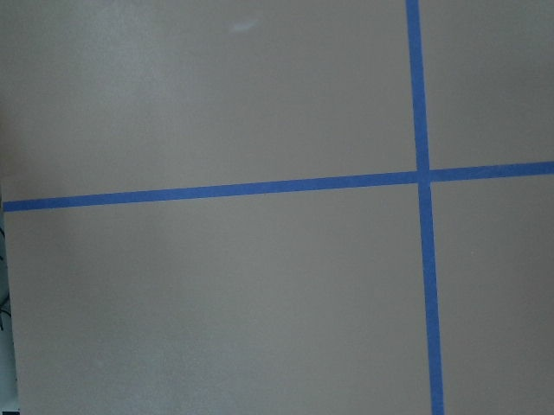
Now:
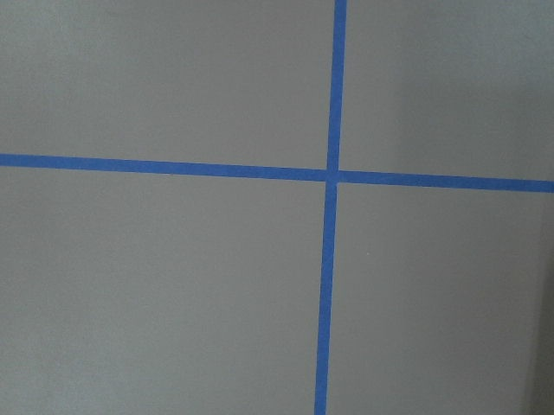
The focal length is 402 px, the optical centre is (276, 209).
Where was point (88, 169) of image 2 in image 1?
[191, 197]
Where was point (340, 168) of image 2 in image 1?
[431, 167]
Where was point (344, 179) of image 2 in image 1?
[437, 178]
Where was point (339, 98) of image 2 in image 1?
[422, 97]
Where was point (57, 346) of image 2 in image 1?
[180, 360]
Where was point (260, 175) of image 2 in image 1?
[349, 185]
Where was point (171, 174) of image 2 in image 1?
[265, 193]
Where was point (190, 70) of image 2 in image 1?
[271, 94]
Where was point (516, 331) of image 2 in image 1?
out of view
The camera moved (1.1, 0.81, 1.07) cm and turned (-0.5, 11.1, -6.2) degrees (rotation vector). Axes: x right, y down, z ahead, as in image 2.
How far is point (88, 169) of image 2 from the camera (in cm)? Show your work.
Same point in image 1: (191, 197)
Lens distortion: small
Corrected for the turn = (191, 197) rotated by (0.5, -11.1, 6.2) degrees = (107, 179)
Shift in x = 107 - 88 = 19 px
Pixels from centre = 107 - 276 = -169 px
Depth = (focal length * move right - pixels from centre * move ahead) / shift = (402 * 1.1 - (-169) * 1.07) / 19 = (442.2 - (-180.83)) / 19 = 623.03 / 19 = 32.8 cm
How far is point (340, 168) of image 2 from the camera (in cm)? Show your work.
Same point in image 1: (431, 167)
Lens distortion: small
Corrected for the turn = (431, 167) rotated by (0.5, -11.1, 6.2) degrees = (351, 178)
Shift in x = 351 - 340 = 11 px
Pixels from centre = 351 - 276 = 75 px
Depth = (focal length * move right - pixels from centre * move ahead) / shift = (402 * 1.1 - 75 * 1.07) / 11 = (442.2 - 80.25) / 11 = 361.95 / 11 = 32.9 cm
